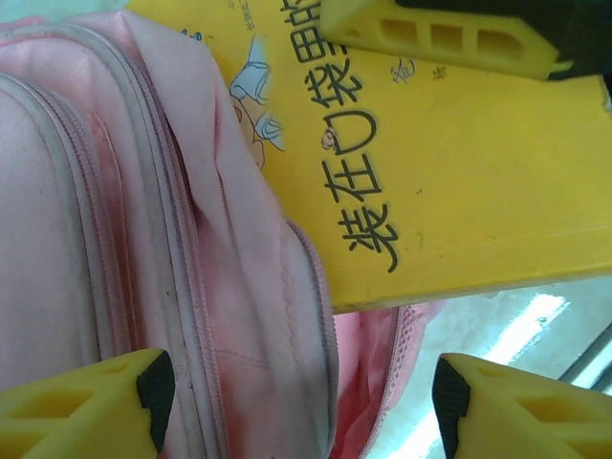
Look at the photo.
[request] Need to know the nearer one: the spot at pixel (393, 45) or the spot at pixel (161, 17).
[reply] the spot at pixel (393, 45)
[request] For this image, determine the depth of the spot at pixel (556, 313). Report lengths in cm. Round it.
[reply] 26 cm
[request] For this image, determine the depth of the zipper seen at (188, 316). Report lengths in cm. Round it.
[reply] 11 cm
[request] Looking at this photo, what's the depth of the spot at pixel (76, 224) (cm)? Round it.
[reply] 11 cm
[request] Which is further off, the spot at pixel (568, 98) or the spot at pixel (81, 44)?
[reply] the spot at pixel (81, 44)
[request] How far does the spot at pixel (594, 220) lie from the point of view of this shot (cm)? Round it.
[reply] 8 cm
